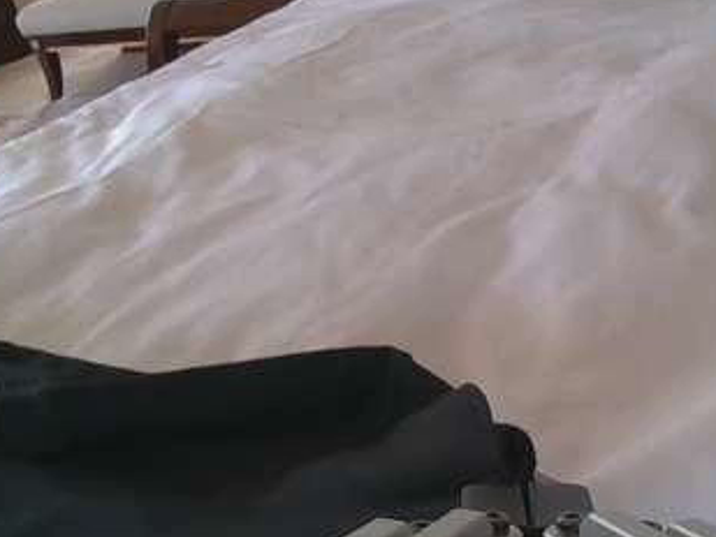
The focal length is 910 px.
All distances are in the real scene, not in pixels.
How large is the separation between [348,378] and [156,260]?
0.800ft

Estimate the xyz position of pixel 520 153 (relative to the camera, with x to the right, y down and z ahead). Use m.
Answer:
(0.109, -0.077, 0.602)

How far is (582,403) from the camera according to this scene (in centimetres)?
36.7

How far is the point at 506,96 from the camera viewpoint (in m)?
0.72

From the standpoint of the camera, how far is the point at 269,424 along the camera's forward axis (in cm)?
39.5

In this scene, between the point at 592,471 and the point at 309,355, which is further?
the point at 309,355

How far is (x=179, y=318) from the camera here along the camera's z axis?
0.52 m

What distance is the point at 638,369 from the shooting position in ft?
1.24

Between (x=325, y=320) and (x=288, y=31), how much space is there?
720 millimetres

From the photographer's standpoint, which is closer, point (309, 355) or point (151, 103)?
point (309, 355)

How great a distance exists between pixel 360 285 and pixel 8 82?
4466mm

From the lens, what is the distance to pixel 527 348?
41.2cm

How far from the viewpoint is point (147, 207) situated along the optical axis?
677 mm

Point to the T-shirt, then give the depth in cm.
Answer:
(96, 519), 37.1 cm

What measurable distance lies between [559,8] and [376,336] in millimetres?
575

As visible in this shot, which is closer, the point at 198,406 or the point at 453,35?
the point at 198,406

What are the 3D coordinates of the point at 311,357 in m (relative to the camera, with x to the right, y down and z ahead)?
(-0.019, 0.038, 0.394)

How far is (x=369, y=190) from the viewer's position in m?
0.61
